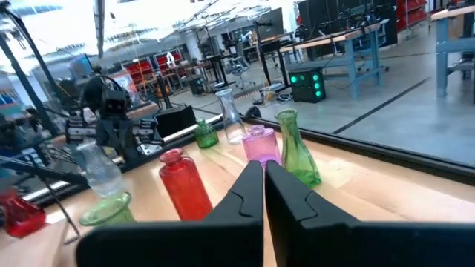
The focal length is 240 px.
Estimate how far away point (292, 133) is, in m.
0.372
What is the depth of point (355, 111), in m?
2.895
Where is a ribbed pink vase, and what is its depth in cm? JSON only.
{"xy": [260, 141], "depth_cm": 47.6}
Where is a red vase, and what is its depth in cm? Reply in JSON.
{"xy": [179, 171], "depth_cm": 31.8}
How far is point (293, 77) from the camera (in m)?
3.876
